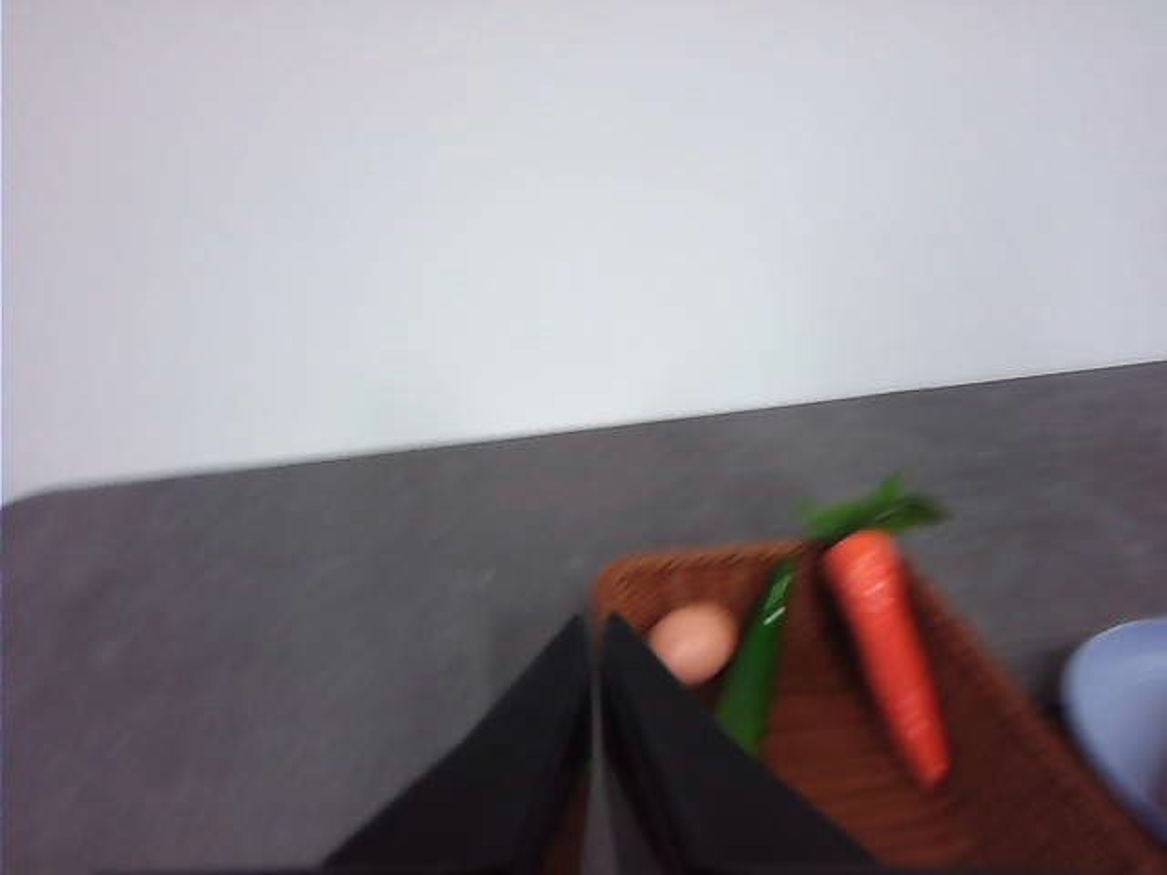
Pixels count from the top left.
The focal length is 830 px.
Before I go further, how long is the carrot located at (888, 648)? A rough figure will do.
137 mm

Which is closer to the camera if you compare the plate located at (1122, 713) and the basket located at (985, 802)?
the basket

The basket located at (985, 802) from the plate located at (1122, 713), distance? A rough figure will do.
133 mm

